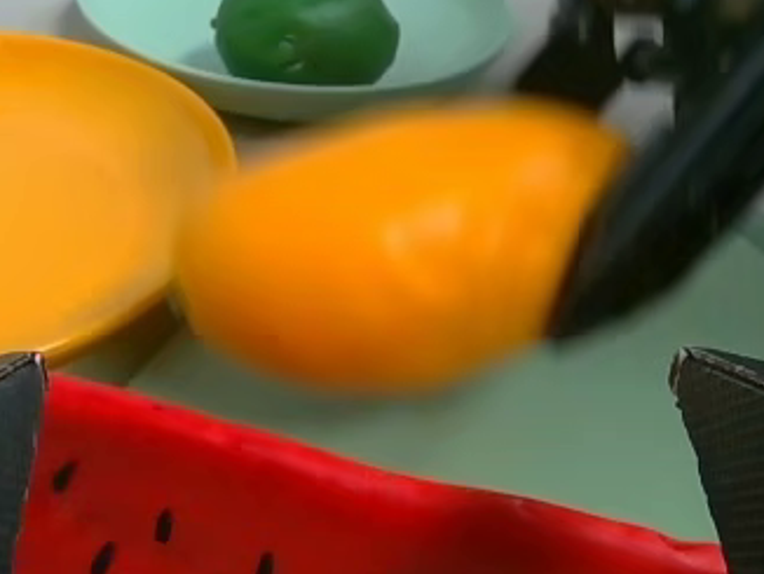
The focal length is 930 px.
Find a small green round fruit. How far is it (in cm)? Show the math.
Pixel: (296, 22)
Opposite edges: (216, 18), (399, 29)
Span in pixels = √((399 − 216)² + (29 − 18)²) = 183 px
Real span ≈ 7.3 cm
Distance = focal length × real span ÷ span in pixels = 930 × 7.3 ÷ 183 = 37.1 cm
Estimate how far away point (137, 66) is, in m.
0.352
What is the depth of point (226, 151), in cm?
31.3
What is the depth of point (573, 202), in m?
0.185
